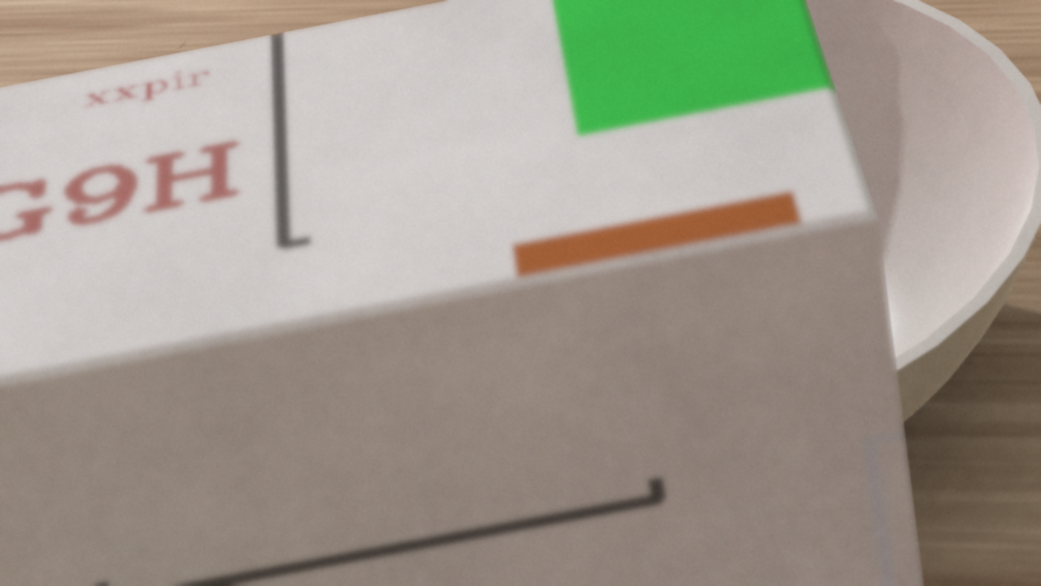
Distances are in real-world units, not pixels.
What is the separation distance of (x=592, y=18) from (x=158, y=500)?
3.06 inches

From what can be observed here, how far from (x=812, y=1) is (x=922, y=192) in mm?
52

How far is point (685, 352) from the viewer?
311mm

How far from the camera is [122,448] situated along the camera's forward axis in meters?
0.31

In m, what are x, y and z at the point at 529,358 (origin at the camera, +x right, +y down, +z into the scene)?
(0.001, 0.007, 0.310)

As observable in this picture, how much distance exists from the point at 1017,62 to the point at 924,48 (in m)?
0.08

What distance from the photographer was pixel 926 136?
625 millimetres

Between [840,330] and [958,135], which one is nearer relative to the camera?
[840,330]

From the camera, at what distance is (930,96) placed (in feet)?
2.05

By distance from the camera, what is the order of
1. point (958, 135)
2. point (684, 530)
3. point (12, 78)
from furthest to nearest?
point (12, 78) > point (958, 135) > point (684, 530)

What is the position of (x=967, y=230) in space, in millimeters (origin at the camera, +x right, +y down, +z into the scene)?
(92, -13, 604)

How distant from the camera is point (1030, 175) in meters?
0.58

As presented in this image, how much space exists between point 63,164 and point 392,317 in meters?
0.05

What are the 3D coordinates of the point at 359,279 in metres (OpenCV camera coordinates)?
(-0.017, -0.001, 0.310)

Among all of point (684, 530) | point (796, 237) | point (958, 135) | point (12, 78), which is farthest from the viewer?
point (12, 78)

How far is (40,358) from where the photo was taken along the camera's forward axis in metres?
0.31

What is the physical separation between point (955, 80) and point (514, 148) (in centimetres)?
30.8

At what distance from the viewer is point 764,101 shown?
324 millimetres

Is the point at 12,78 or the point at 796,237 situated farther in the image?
the point at 12,78

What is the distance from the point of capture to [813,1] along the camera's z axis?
2.113 ft

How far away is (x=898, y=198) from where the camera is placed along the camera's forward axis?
0.63 m

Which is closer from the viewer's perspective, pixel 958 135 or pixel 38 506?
pixel 38 506

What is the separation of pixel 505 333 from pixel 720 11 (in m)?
0.06
